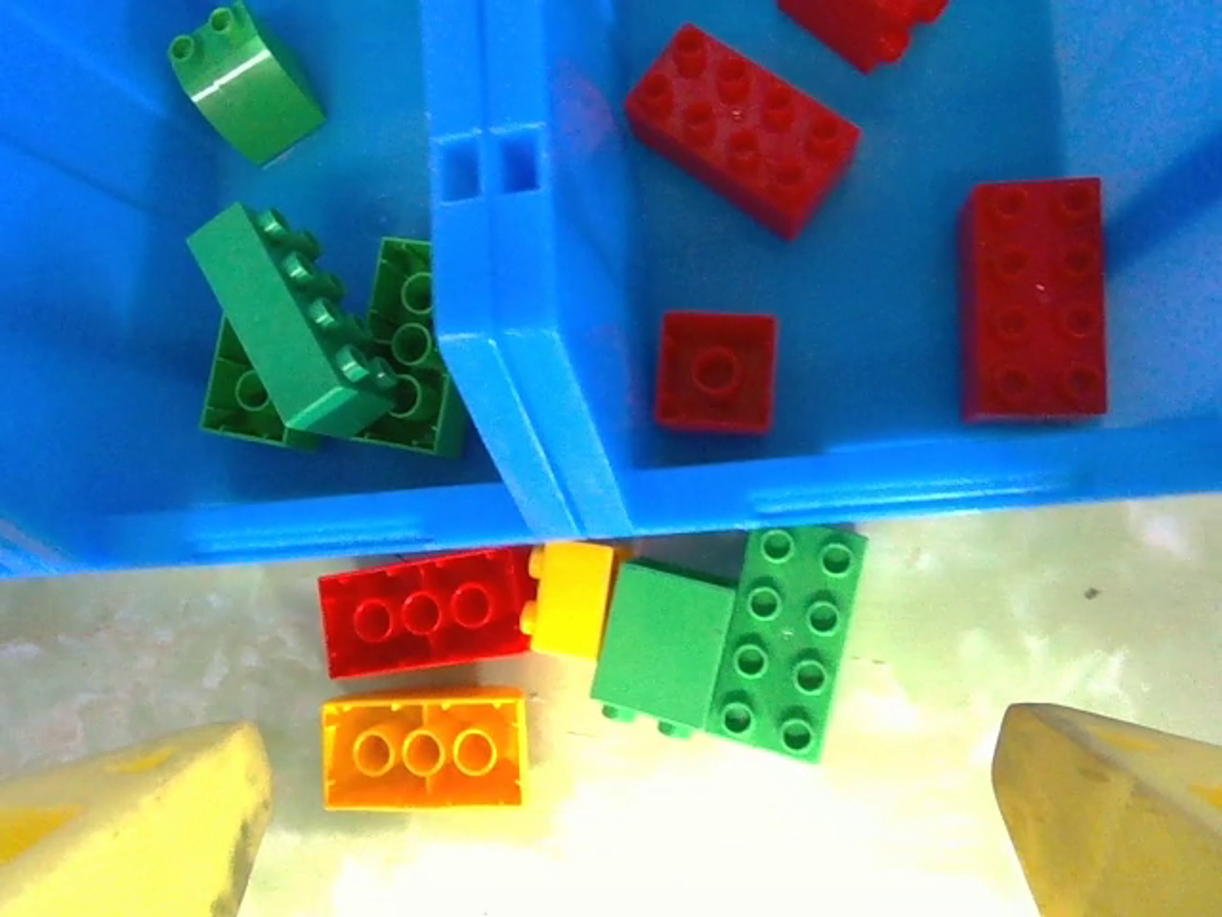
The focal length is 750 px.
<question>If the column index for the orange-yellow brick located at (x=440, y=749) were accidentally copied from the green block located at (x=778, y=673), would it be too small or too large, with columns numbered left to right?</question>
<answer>Too large</answer>
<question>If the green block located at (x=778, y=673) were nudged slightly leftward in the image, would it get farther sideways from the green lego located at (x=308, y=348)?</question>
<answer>No</answer>
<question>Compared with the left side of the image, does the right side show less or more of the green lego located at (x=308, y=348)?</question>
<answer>Less</answer>
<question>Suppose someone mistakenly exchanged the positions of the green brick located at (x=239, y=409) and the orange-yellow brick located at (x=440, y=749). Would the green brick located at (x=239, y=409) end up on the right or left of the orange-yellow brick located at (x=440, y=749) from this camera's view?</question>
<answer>Right</answer>
